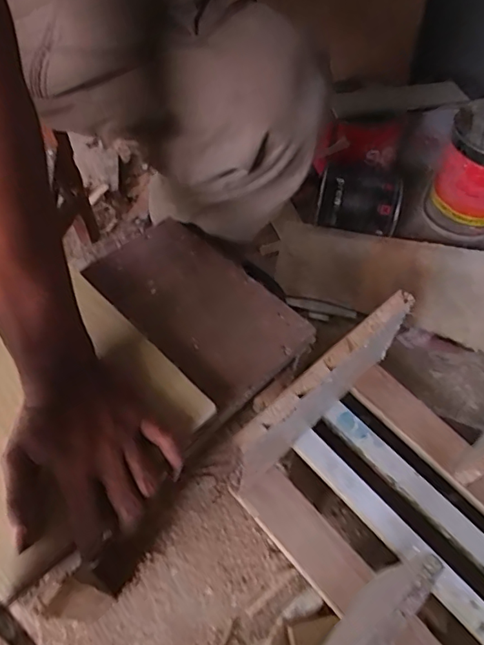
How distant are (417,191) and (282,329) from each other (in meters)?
0.519

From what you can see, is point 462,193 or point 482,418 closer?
point 482,418

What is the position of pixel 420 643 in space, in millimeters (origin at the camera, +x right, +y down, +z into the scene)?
(173, 307, 499)

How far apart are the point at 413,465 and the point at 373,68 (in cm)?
63.7

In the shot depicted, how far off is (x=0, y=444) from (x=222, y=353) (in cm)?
19.1

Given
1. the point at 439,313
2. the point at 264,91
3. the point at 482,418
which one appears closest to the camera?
the point at 264,91

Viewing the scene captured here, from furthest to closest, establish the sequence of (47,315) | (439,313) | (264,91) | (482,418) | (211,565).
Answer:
(439,313)
(482,418)
(211,565)
(47,315)
(264,91)

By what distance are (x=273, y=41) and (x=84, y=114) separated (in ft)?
0.601

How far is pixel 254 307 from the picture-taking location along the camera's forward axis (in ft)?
1.652

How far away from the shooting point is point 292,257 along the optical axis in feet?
2.677

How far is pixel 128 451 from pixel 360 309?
1.495ft

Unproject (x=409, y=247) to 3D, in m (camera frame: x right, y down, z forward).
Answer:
(0.269, -0.122, 0.782)

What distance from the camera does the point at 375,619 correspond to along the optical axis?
0.389 m

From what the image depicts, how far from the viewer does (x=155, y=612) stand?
1.820 ft

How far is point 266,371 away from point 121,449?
0.487ft

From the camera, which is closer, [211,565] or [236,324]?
[236,324]

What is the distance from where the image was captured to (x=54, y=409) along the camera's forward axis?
14.92 inches

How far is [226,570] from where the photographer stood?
1.888 feet

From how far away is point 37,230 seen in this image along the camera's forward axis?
0.304 metres

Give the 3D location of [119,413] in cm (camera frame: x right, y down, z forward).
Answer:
(-9.2, 6.7, 39.3)

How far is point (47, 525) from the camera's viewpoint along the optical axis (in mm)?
364

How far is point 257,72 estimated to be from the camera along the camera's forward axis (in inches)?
11.99

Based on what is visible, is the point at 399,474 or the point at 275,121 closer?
the point at 275,121
